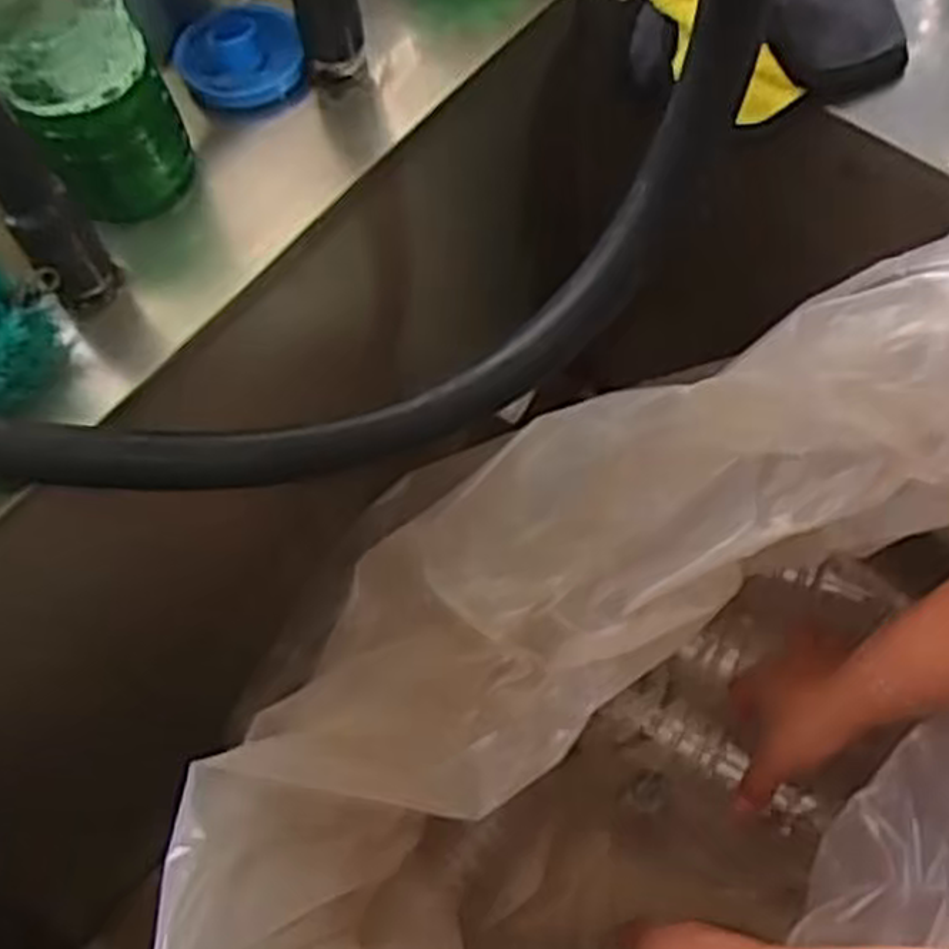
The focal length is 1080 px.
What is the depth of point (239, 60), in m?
0.470
